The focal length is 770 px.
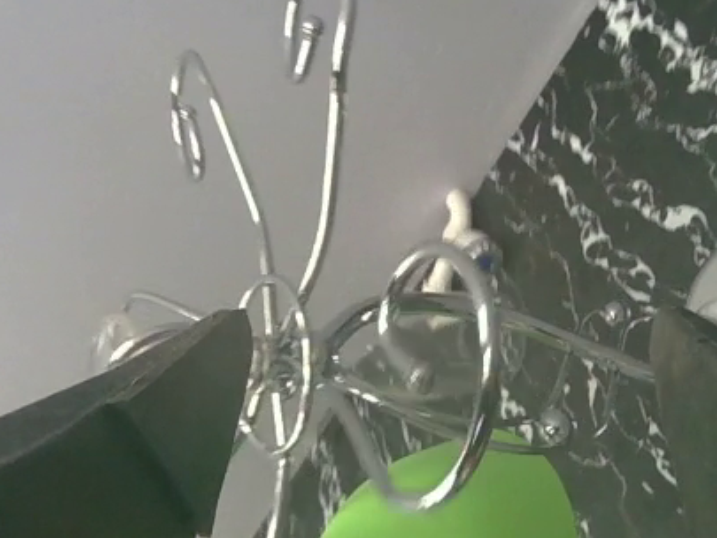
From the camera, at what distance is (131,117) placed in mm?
534

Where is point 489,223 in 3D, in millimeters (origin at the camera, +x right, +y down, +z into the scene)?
(115, -39, 656)

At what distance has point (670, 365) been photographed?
0.437ft

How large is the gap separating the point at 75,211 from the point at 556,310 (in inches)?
14.21

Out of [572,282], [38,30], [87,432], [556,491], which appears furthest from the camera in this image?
[572,282]

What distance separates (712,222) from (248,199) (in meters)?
0.344

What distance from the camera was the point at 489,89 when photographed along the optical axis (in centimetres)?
60.5

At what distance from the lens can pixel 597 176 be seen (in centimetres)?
55.0

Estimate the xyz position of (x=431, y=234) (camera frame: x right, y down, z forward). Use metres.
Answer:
(0.069, -0.032, 0.710)

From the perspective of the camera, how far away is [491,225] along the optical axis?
653 mm

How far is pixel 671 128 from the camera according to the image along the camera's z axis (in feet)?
1.614

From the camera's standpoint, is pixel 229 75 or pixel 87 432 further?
pixel 229 75

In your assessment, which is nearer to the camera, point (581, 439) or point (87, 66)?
point (87, 66)

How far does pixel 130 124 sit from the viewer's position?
1.764 ft

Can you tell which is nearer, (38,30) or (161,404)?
(161,404)

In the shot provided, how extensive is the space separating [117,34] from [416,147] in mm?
247

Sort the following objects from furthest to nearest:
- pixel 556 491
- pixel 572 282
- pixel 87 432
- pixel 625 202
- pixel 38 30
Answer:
pixel 572 282 → pixel 625 202 → pixel 38 30 → pixel 556 491 → pixel 87 432

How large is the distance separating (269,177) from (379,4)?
162 millimetres

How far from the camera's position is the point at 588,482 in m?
0.544

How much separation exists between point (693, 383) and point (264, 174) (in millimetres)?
508

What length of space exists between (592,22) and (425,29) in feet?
0.430

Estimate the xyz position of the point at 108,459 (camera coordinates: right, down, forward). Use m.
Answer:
(-0.030, 0.023, 0.101)

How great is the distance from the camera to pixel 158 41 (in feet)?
1.637
